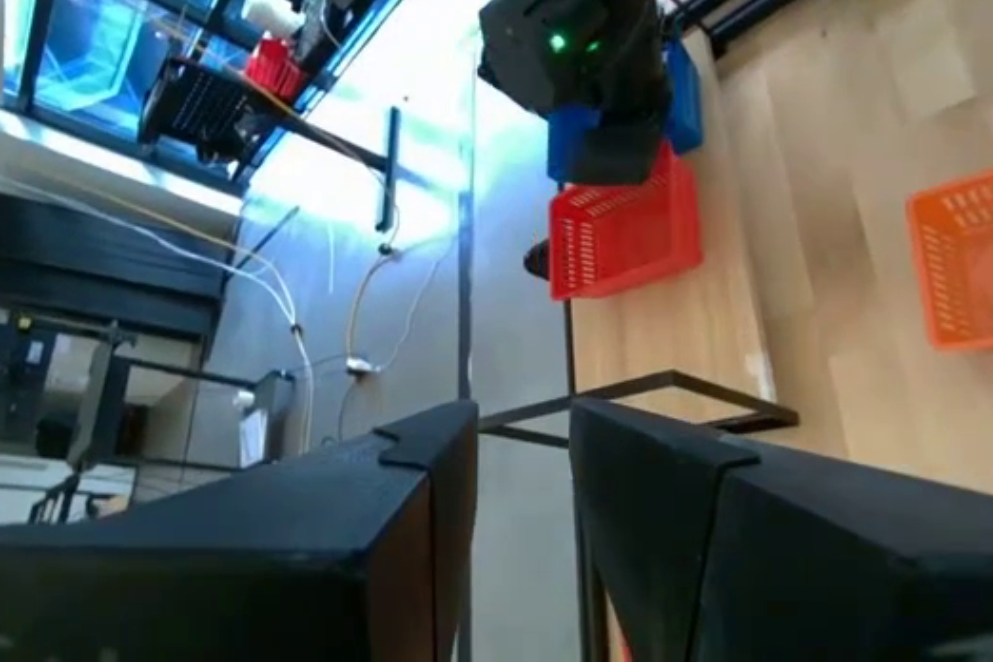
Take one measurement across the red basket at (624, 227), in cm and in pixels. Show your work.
Physical span ≈ 14.9 cm
Opposite edges: (550, 247), (695, 200)
Apparent span = √((695 - 550)² + (247 - 200)²) = 152 px
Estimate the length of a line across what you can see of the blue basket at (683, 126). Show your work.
Physical span ≈ 11.2 cm
Opposite edges: (684, 46), (684, 153)
Apparent span = 153 - 46 = 107 px
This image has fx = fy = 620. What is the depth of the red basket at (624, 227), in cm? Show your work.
Depth = focal length × physical span / apparent span = 620 × 14.9 / 152 = 60.8 cm
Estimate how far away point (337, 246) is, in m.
3.463
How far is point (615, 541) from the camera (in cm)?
8.5
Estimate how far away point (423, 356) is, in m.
2.487
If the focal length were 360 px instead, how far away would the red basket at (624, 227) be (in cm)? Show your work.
Depth = focal length × physical span / apparent span = 360 × 14.9 / 152 = 35.3 cm
